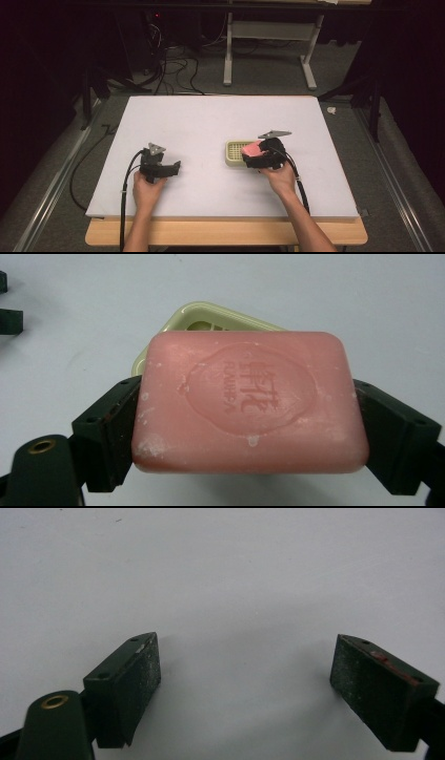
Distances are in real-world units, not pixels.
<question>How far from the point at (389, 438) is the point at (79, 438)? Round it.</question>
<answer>~0.09 metres</answer>
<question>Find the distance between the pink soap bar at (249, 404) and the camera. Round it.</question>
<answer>~0.07 metres</answer>
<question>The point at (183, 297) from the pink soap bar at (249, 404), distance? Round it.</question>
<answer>~0.18 metres</answer>
